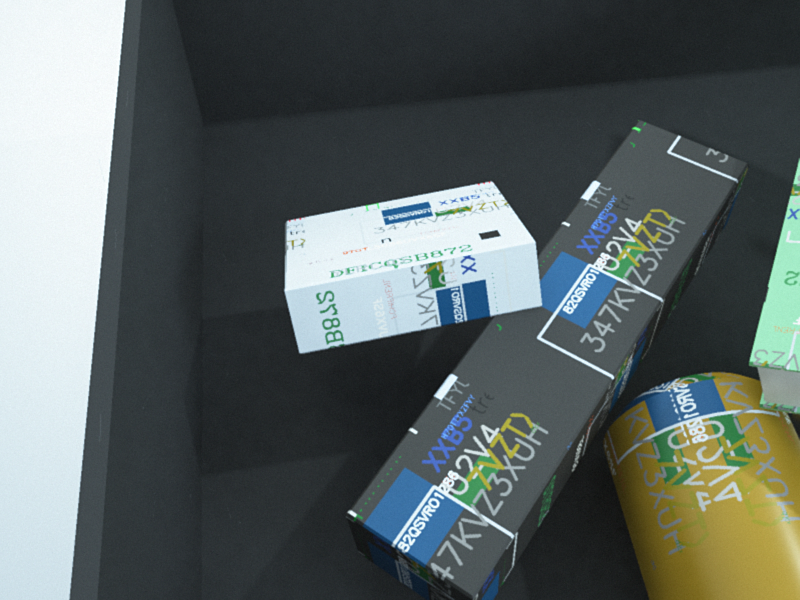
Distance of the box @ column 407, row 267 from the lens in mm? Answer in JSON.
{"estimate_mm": 291}

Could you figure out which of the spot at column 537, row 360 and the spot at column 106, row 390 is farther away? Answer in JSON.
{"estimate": "spot at column 537, row 360"}

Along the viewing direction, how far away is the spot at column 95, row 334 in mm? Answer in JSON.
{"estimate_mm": 236}

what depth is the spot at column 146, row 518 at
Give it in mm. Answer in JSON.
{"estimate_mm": 245}

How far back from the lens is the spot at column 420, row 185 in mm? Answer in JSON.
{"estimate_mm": 430}

